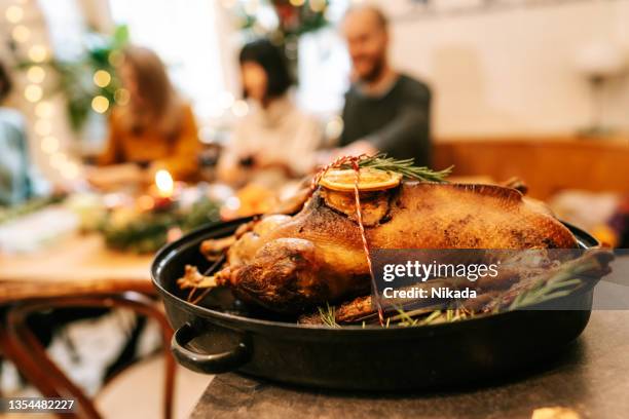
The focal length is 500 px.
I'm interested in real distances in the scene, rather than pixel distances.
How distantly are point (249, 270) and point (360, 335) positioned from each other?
0.18m

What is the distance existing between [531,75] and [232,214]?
2.39 meters

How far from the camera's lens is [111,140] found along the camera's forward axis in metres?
3.01

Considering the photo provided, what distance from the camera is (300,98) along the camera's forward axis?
4.04 metres

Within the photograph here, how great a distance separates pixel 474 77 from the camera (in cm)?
323

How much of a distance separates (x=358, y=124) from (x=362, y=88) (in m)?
0.21

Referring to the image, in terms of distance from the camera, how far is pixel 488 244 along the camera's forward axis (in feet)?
1.92

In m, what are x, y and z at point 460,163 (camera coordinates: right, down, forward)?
(0.96, -0.30, 3.27)

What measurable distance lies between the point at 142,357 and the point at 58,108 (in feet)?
10.4

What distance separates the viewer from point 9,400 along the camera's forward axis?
90 centimetres

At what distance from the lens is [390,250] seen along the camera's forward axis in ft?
1.93

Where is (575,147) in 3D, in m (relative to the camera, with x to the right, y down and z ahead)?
(1.46, -0.35, 2.79)

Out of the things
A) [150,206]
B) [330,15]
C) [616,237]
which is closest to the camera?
[150,206]

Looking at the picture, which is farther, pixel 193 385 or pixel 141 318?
pixel 141 318

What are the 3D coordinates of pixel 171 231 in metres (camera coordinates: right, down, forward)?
(-0.46, 0.07, 1.59)

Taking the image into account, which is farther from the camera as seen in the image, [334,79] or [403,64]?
[334,79]

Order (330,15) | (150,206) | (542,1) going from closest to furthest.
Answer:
(150,206), (542,1), (330,15)

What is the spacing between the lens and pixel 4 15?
403 centimetres

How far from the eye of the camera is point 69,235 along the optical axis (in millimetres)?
1761

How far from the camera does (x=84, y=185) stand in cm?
240

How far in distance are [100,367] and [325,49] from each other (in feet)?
8.68

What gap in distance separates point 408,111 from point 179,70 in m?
2.49

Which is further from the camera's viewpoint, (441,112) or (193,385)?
(441,112)
